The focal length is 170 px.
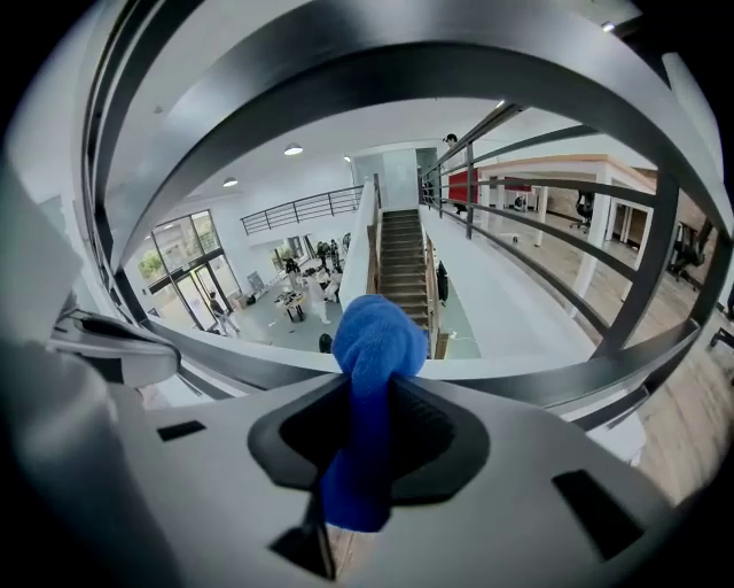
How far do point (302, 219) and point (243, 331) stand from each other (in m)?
4.625

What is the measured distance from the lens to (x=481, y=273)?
104.6cm

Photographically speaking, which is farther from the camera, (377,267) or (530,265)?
(377,267)

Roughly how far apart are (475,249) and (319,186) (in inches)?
243.62

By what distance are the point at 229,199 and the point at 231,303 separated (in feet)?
14.974

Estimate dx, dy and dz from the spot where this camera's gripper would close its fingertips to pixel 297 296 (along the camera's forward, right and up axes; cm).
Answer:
(495.4, -220.8, -24.4)

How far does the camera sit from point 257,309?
6357mm

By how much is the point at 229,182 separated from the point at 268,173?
5.215 ft

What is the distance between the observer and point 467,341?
3.866 meters

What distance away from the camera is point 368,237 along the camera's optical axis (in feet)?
13.233

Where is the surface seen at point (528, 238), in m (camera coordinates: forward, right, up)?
(1.524, 1.804, 0.557)

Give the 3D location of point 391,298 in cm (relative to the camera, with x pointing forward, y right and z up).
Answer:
(411.8, 52.4, -26.0)

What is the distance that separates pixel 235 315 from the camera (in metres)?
6.101

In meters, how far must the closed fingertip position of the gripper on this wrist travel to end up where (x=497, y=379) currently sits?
0.503

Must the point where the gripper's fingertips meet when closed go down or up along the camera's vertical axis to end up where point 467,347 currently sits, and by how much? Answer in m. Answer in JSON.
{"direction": "down", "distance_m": 1.406}

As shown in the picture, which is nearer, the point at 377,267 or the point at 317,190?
the point at 377,267

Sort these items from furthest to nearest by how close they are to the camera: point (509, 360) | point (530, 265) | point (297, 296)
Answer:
point (297, 296) → point (530, 265) → point (509, 360)

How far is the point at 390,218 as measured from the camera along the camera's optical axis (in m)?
5.270

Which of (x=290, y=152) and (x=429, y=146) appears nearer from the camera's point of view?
(x=290, y=152)

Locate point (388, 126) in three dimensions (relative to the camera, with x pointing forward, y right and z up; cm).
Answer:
(410.9, 55.4, 485.1)

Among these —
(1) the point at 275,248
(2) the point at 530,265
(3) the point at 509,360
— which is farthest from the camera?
(1) the point at 275,248

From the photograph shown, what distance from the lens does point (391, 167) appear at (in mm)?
6128

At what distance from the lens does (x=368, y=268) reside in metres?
3.880

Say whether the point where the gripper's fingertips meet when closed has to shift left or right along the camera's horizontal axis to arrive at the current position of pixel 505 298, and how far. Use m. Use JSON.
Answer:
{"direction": "right", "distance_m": 0.683}

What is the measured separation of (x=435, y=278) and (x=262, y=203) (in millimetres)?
7344

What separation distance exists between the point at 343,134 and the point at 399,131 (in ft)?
5.728

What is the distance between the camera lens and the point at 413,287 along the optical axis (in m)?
4.099
